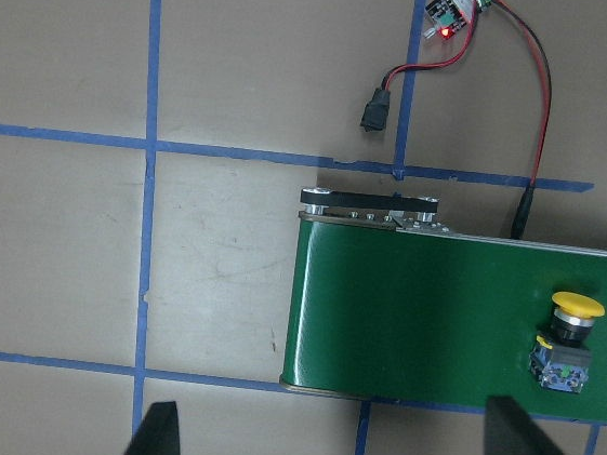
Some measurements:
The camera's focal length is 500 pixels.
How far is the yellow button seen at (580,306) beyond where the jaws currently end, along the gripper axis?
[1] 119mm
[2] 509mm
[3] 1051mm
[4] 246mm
[4]
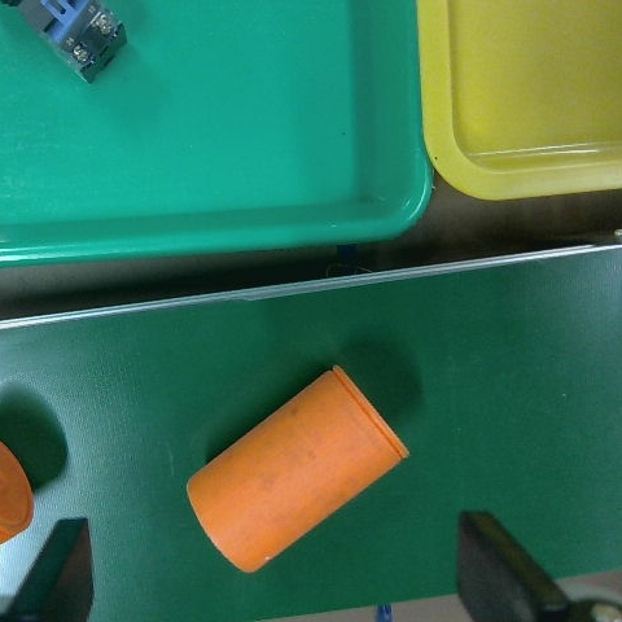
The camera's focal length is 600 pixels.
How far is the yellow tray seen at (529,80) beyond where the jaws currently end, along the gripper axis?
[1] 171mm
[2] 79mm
[1]
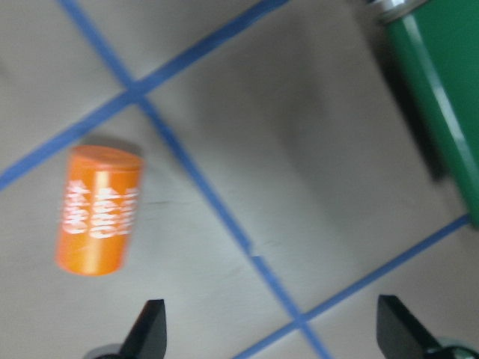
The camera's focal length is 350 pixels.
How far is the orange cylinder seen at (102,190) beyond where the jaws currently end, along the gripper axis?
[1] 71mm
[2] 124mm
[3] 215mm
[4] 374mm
[1]
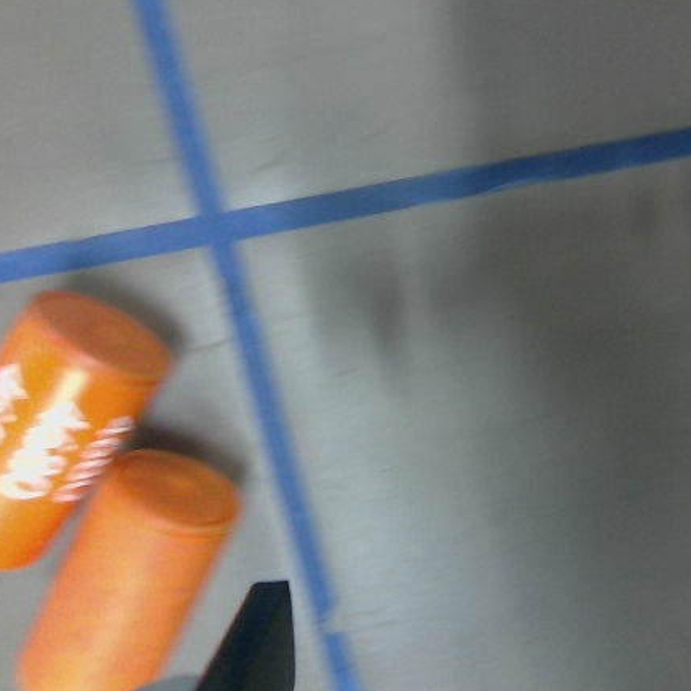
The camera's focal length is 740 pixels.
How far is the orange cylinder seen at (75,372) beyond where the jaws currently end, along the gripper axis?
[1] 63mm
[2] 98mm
[1]
